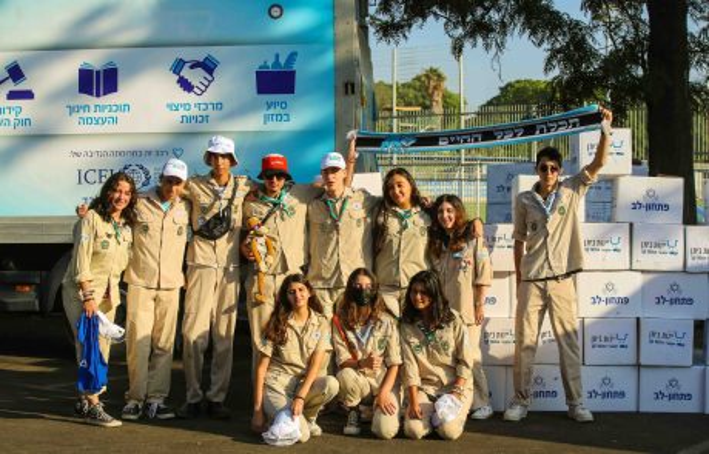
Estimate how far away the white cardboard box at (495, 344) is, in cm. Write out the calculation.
Endpoints: (498, 317), (498, 365)
Physical size: about 34.7 cm
Size in pixels = 365 - 317 = 48 px
Focal length: about 1110 px
Depth = focal length * physical size / size in pixels = 1110 * 34.7 / 48 = 802.4 cm
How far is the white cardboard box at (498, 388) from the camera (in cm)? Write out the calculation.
Endpoints: (498, 365), (500, 411)
Physical size: about 34.0 cm
Size in pixels = sqrt((500 - 498)^2 + (411 - 365)^2) = 46 px
Depth = focal length * physical size / size in pixels = 1110 * 34.0 / 46 = 820.4 cm
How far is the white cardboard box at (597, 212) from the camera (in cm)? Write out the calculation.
Endpoints: (585, 212), (612, 212)
Physical size: about 22.4 cm
Size in pixels = 612 - 585 = 27 px
Depth = focal length * physical size / size in pixels = 1110 * 22.4 / 27 = 920.9 cm
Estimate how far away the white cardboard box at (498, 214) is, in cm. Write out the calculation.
Endpoints: (486, 212), (512, 212)
Physical size: about 22.0 cm
Size in pixels = 512 - 486 = 26 px
Depth = focal length * physical size / size in pixels = 1110 * 22.0 / 26 = 939.2 cm
